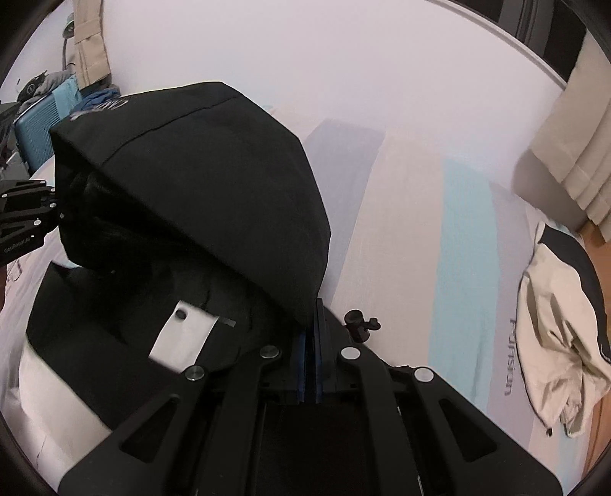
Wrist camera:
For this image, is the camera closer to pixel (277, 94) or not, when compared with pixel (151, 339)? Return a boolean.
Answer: false
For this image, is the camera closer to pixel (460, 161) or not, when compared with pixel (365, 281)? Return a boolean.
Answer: false
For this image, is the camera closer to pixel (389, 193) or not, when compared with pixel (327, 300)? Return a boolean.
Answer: false
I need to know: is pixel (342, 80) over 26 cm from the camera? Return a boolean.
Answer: true
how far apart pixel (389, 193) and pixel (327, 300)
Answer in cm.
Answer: My estimate is 23.0 cm.
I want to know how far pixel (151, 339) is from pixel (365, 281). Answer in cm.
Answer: Best guess: 28.1 cm.
